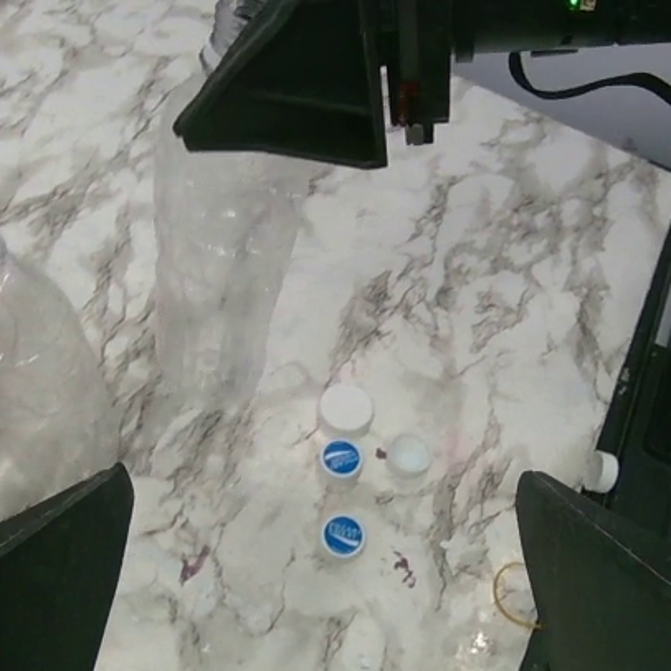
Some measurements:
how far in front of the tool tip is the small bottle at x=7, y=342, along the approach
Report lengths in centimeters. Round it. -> Ignoring sideways offset, the small bottle at x=7, y=342 is ahead of the fingertips along the tool axis by 12 cm.
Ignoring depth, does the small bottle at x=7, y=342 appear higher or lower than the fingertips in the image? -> The small bottle at x=7, y=342 is higher in the image.
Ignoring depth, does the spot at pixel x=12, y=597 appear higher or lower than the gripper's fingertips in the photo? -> In the photo, the spot at pixel x=12, y=597 appears lower than the gripper's fingertips.
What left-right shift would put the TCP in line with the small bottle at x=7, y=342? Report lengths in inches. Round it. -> The side-to-side move that centers the gripper on the small bottle at x=7, y=342 is 6 in left.
